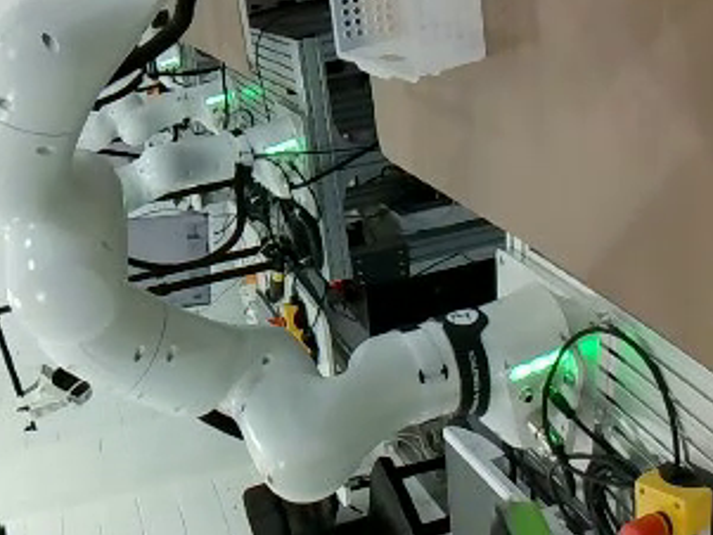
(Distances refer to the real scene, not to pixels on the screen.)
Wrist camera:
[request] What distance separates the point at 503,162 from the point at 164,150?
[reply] 138.6 cm.
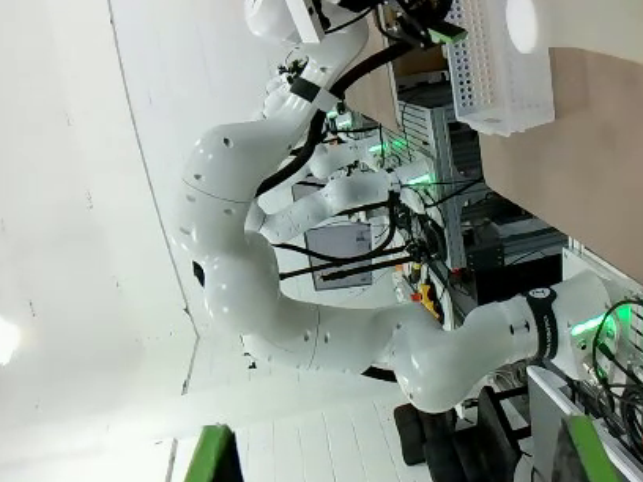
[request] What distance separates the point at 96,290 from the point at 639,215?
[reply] 478.9 cm.
